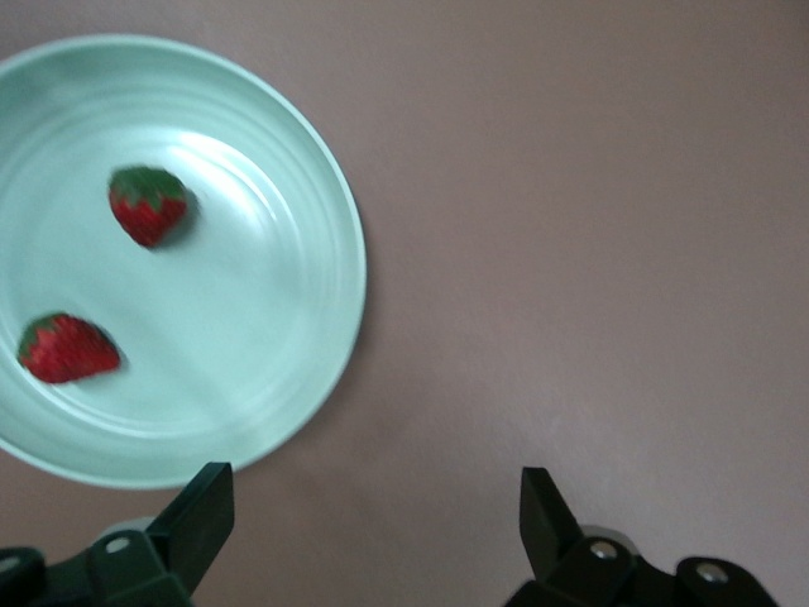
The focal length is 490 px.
A person stands in front of the camera, facing it. Which of their hands, right or left, is farther from the pale mint-green plate @ (231, 321)?
left
From the camera's view, to sweep the small red strawberry @ (63, 348) away from the gripper, do you sweep to the left?
yes
Measured horizontally, which side edge of the photo is a longer distance from the small red strawberry @ (63, 348): right or left?
right
